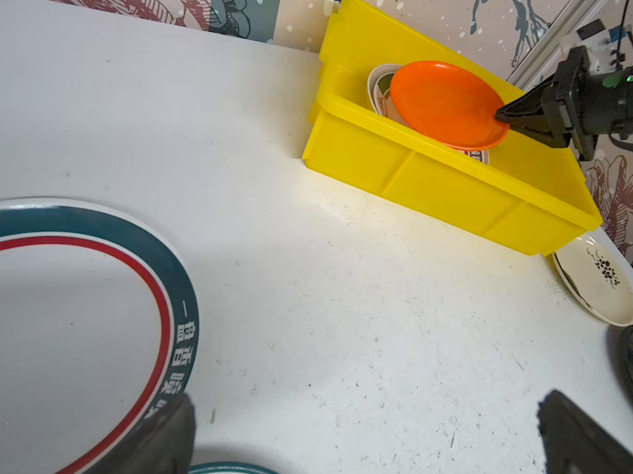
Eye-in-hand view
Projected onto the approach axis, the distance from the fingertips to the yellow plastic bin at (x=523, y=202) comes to 30 centimeters.
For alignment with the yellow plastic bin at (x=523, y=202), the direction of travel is right.
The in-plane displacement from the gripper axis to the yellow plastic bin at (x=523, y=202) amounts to 18 centimeters right and 9 centimeters down.
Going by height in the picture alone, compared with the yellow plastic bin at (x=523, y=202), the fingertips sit lower.
